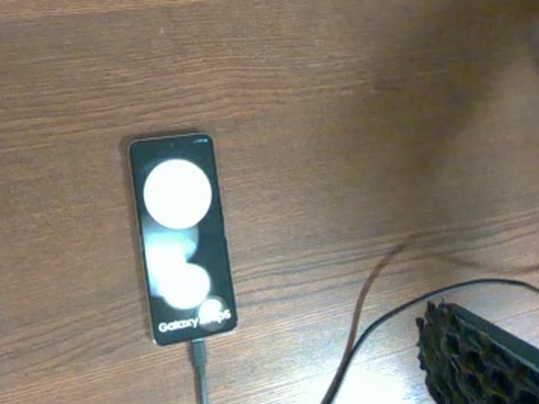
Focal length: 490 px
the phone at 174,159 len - 16 cm
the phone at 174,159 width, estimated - 7 cm
